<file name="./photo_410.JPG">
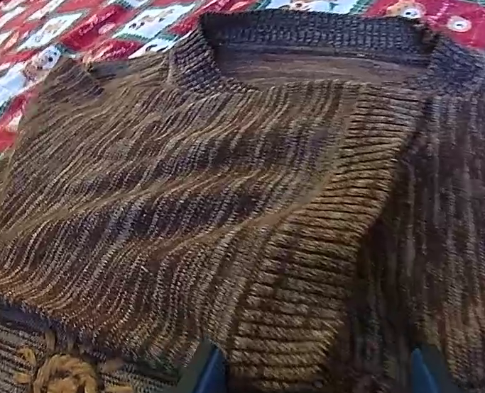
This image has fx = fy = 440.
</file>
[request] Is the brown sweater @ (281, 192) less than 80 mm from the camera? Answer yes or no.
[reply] No.
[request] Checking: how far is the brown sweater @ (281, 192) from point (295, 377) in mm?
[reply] 72 mm.
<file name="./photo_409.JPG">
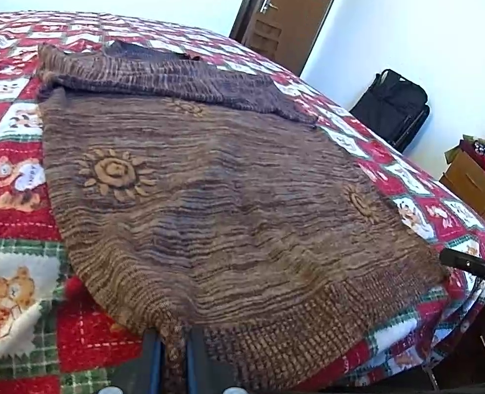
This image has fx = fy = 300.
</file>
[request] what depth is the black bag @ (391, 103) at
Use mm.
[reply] 2025 mm.
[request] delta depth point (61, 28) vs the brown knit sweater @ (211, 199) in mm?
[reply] 402 mm.
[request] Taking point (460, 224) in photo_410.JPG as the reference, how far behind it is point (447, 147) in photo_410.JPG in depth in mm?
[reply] 27 mm.
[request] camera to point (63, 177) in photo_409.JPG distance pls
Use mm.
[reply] 176 mm.
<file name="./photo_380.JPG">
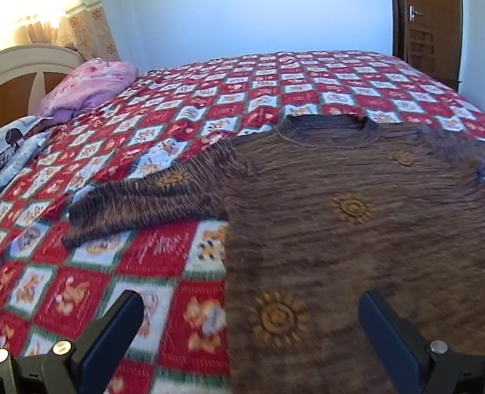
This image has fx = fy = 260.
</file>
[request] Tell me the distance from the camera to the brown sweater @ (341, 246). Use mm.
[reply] 251 mm.
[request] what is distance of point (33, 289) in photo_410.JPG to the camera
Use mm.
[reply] 167 mm.
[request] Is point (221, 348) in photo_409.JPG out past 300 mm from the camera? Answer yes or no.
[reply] No.
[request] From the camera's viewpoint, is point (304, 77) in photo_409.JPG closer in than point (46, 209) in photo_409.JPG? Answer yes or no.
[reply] No.
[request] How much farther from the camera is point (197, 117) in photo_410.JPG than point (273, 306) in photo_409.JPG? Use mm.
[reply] 52 mm.
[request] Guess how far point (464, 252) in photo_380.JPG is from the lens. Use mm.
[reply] 211 mm.
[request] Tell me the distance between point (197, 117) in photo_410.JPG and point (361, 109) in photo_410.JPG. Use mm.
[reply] 89 mm.
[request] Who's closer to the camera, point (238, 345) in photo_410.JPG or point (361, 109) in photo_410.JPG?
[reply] Point (238, 345) in photo_410.JPG.
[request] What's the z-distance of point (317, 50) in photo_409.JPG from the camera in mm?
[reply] 2824 mm.
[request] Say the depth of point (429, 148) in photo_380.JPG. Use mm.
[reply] 362 mm.
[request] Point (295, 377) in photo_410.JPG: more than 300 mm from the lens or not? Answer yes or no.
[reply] No.
